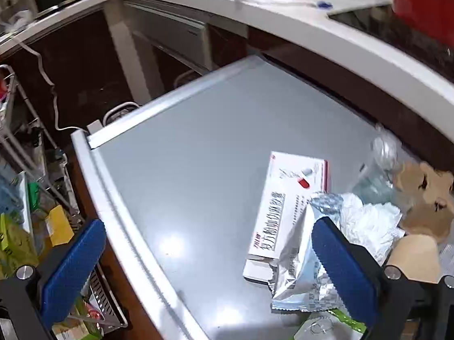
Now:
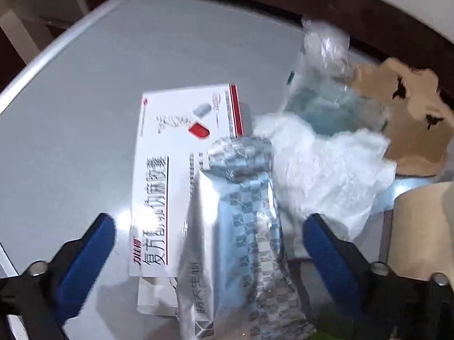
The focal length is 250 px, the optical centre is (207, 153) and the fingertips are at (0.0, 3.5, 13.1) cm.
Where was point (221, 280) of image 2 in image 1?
[305, 260]
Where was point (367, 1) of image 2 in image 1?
[420, 119]
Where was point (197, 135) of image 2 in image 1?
[302, 185]
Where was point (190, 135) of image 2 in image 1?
[298, 185]
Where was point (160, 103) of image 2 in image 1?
[282, 161]
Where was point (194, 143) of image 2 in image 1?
[300, 190]
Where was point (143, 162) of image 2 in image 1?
[269, 193]
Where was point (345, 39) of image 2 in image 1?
[397, 145]
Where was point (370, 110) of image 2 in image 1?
[401, 199]
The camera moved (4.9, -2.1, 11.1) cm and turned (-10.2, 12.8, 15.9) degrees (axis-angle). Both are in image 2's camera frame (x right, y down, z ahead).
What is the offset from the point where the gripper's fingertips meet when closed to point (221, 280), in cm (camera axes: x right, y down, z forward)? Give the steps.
In image 1: (305, 260)
Lens distortion: large, but it mostly cancels out here
Corrected for the turn = (305, 260) rotated by (10.2, -12.8, -15.9) degrees = (259, 186)
Shift in y = 186 − 280 = -94 px
Pixels from centre = 186 − 153 = 33 px
Depth = (focal length × move down − pixels from centre × move ahead) / shift = (250 × (-2.1) − 33 × 11.1) / (-94) = (-525 − 366.3) / (-94) = -891.3 / (-94) = 9.5 cm
Right of the camera ≈ 0.6 cm
Down from the camera ≈ 5.3 cm
From the fingertips = (right, down, depth) − fingertips = (0.6, 5.3, 9.5) − (0.0, 3.5, 13.1) = (0.6, 1.8, -3.6) cm
Between the fingers? maybe
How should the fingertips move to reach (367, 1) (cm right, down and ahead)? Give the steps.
In image 1: (420, 119)
Lens distortion: too large to triangulate
Depth ≈ 14.9 cm
Right of the camera ≈ 13.5 cm
Down from the camera ≈ -12.9 cm
From the fingertips = (right, down, depth) − fingertips = (13.5, -12.9, 14.9) − (0.0, 3.5, 13.1) = (13.5, -16.4, 1.8) cm
Between the fingers? no
